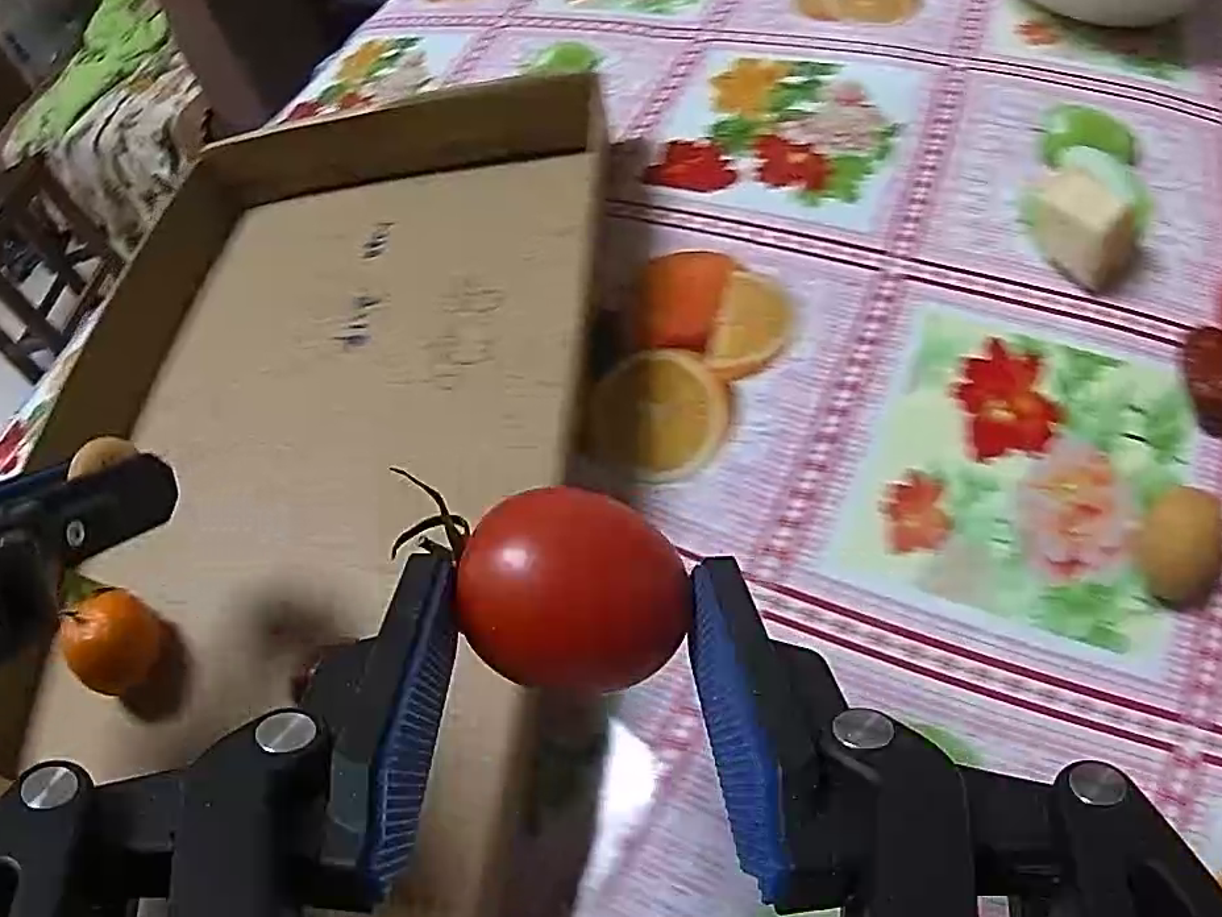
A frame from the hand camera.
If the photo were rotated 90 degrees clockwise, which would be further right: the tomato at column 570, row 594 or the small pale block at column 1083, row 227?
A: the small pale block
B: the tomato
A: the small pale block
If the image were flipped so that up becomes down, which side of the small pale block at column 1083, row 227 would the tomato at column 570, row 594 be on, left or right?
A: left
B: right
A: left
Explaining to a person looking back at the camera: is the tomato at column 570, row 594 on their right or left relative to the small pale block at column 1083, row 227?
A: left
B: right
B: right
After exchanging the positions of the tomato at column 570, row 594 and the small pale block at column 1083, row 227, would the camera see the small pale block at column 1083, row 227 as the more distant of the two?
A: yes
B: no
B: no
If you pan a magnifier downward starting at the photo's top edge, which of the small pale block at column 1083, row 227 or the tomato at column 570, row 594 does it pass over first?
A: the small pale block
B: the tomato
A: the small pale block
